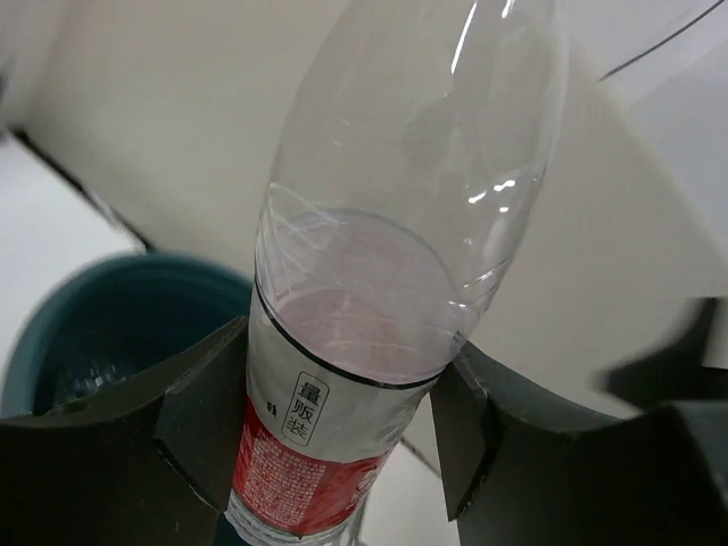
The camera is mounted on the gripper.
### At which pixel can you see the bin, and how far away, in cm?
column 102, row 319, 33.9 cm

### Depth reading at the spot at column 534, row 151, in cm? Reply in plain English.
Seen from the camera, the spot at column 534, row 151 lies at a depth of 46.2 cm.

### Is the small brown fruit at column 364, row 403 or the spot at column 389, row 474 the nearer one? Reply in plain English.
There isn't a small brown fruit in this view.

